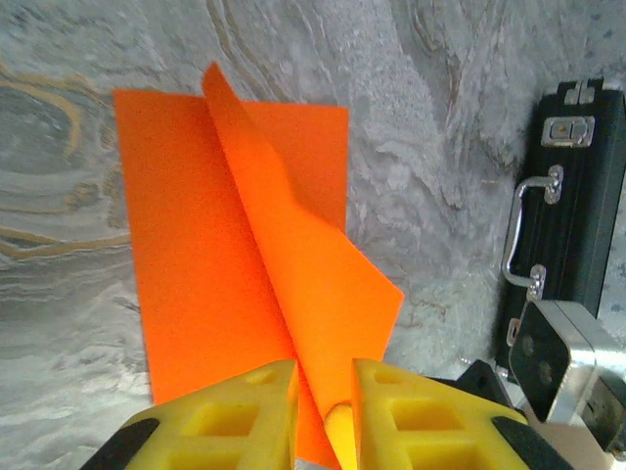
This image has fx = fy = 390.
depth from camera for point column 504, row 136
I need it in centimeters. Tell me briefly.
It's roughly 33.5 cm from the lens.
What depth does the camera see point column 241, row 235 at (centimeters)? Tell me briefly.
I'd estimate 14.3 cm.
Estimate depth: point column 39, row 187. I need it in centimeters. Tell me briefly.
About 9.6 cm from the camera.
